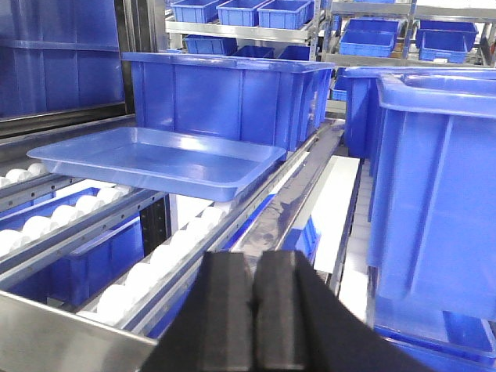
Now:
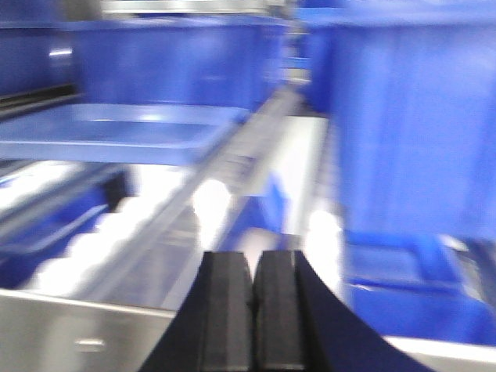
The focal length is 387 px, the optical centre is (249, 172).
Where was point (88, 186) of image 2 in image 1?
[132, 209]
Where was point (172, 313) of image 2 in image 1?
hidden
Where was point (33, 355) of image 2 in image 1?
out of view
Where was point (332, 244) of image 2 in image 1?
[357, 302]
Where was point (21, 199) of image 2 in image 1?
[74, 218]
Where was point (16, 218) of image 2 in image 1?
[68, 236]
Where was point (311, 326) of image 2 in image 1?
on the gripper
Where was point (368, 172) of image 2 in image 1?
[398, 238]
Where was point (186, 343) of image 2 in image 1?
on the gripper
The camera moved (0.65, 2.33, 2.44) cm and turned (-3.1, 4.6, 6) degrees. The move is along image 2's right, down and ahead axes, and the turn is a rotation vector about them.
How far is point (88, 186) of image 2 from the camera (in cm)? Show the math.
In image 1: (132, 209)
Lens distortion: small
With the camera's turn undone = (132, 209) rotated by (3.1, -4.6, -6) degrees = (101, 203)
Parallax in y = 203 - 186 = 17 px
Pixels from centre = 203 - 172 = 31 px
Depth = (focal length * move down - pixels from centre * move ahead) / parallax = (387 * 2.33 - 31 * 2.44) / 17 = (901.71 - 75.64) / 17 = 826.07 / 17 = 48.6 cm
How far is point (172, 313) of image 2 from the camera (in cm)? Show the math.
In image 1: hidden, so can't triangulate
Estimated depth ≈ 20.0 cm
